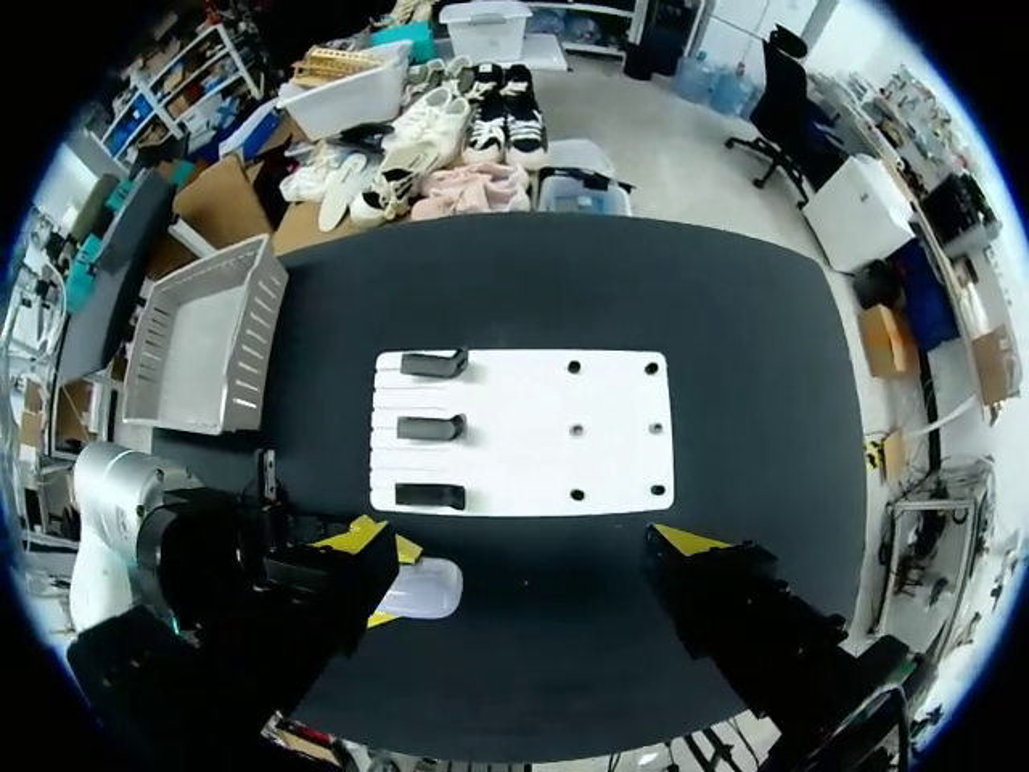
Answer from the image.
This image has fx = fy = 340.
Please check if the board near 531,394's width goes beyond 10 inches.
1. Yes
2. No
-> 2
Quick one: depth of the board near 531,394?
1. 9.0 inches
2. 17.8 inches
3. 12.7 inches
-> 3
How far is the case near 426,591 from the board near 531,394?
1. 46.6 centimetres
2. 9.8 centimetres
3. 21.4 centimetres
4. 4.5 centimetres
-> 3
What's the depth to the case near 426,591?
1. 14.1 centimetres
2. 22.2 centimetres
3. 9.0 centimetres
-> 1
